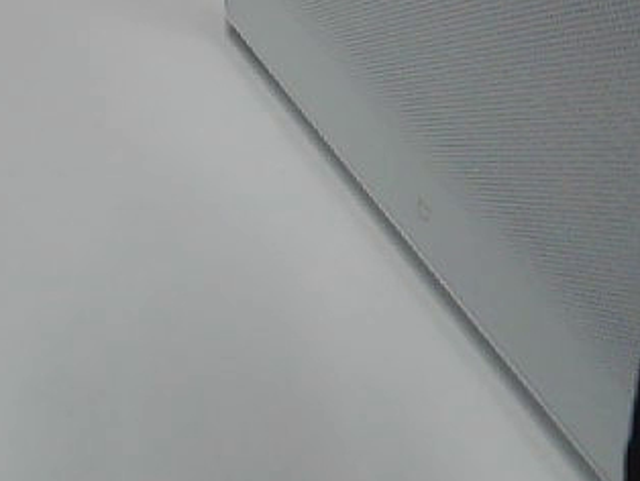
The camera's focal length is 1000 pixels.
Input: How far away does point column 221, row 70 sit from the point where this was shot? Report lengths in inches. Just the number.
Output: 19.6
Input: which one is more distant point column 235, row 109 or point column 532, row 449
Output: point column 235, row 109
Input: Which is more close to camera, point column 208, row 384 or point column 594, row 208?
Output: point column 594, row 208
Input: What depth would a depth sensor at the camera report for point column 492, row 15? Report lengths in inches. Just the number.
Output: 13.5
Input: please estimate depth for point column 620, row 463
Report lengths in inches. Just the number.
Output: 14.7
